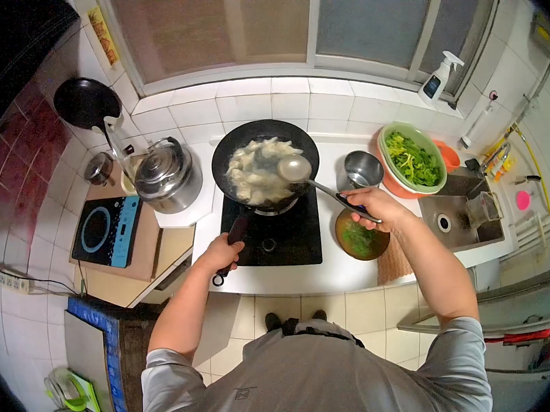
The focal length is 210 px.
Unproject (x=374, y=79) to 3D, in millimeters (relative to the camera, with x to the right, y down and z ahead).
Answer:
(392, -503, 662)

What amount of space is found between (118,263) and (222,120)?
0.664 m

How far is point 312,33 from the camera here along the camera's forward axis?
52.2 cm

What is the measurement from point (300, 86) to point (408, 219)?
567mm

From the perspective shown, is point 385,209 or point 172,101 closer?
point 385,209

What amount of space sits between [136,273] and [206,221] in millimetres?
327

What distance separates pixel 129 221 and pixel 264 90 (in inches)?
27.36

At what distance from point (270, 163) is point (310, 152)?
5.27 inches

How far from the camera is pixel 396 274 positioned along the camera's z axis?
59.3 centimetres

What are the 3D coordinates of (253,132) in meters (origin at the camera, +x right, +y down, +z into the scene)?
(-0.073, -0.250, 0.690)

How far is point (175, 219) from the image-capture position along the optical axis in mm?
725

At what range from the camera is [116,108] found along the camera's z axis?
606 millimetres

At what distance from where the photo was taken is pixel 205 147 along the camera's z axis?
0.820 metres

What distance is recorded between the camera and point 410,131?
71.4cm

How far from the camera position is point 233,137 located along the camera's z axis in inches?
25.72

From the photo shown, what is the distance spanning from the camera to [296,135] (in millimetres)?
665

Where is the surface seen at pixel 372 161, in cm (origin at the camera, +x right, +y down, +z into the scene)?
(31.6, -14.5, 62.9)

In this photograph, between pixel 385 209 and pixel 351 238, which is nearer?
pixel 385 209

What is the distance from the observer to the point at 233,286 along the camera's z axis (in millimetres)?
613

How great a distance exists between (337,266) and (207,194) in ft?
1.689
